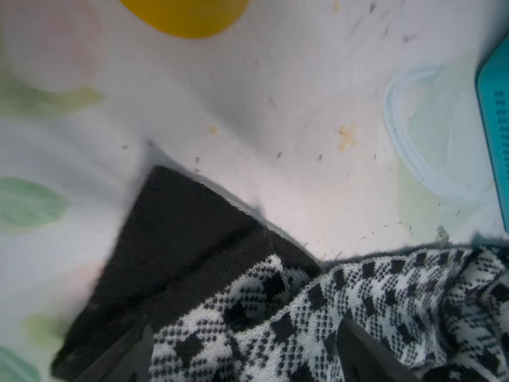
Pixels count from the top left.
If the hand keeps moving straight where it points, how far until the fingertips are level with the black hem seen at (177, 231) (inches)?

Around 2.5 inches forward.

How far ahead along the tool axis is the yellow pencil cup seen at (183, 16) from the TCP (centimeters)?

The yellow pencil cup seen at (183, 16) is 9.0 centimeters ahead.

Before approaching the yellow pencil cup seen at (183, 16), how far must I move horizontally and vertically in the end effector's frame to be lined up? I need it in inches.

The in-plane displacement from the gripper axis to the yellow pencil cup seen at (183, 16) amounts to 1.4 inches to the left and 4.8 inches up.

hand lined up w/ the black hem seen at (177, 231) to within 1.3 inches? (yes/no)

No.

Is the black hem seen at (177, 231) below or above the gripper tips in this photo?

In the photo, the black hem seen at (177, 231) is above the gripper tips.

